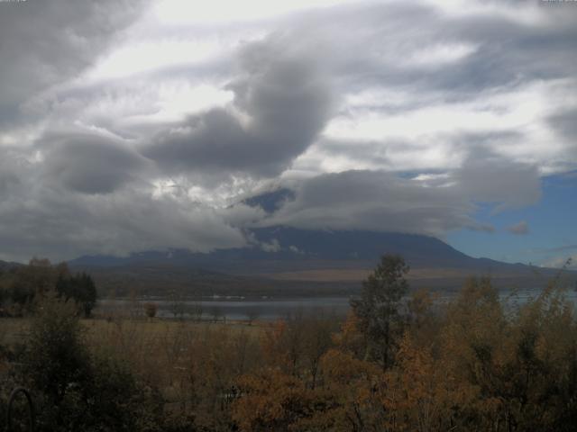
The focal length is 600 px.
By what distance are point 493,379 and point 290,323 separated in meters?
12.1

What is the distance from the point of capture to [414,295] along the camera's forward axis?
29453 millimetres

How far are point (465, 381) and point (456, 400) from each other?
0.92m

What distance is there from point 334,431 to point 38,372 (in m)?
6.07

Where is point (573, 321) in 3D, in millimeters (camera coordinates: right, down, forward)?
(6213, 2307, 13109)

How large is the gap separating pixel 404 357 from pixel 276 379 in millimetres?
3372

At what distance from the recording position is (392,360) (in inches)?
971

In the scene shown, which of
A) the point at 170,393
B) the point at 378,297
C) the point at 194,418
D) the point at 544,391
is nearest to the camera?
the point at 544,391

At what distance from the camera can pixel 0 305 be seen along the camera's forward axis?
46594 mm

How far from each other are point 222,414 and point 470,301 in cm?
932

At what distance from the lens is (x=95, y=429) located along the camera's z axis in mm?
11500

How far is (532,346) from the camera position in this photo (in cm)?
1135

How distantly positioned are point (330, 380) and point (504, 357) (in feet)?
18.1

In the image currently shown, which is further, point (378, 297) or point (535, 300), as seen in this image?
point (378, 297)

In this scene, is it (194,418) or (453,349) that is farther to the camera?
(194,418)

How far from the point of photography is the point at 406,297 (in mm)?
29875

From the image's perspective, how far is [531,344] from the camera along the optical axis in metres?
11.4

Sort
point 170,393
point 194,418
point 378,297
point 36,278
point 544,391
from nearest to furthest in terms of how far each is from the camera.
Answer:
1. point 544,391
2. point 194,418
3. point 170,393
4. point 378,297
5. point 36,278

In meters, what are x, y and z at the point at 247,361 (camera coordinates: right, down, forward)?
(-1.32, 4.69, 19.39)

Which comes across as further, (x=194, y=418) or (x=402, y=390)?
(x=194, y=418)

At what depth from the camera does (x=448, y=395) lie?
10.8 meters

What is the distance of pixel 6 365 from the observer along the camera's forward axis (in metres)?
12.9

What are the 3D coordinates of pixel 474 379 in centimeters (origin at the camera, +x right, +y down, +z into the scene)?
(359, 315, 1159)
